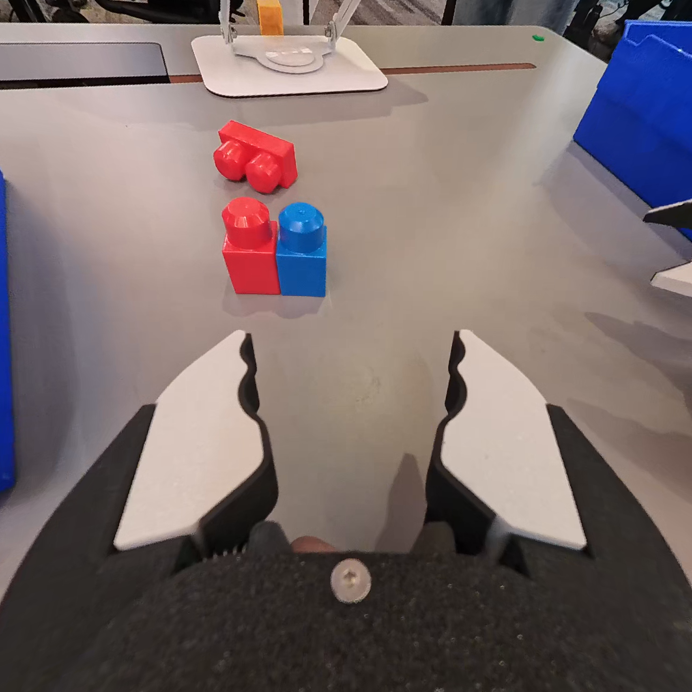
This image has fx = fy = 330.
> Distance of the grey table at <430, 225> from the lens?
From the look of it, the grey table at <430, 225> is 0.292 meters from the camera.
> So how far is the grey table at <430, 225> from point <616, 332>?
The segment joining the grey table at <430, 225> and point <616, 332> has a length of 0.170 meters.
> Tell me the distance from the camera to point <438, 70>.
From the viewpoint of this photo, point <438, 70> is 0.476 meters away.
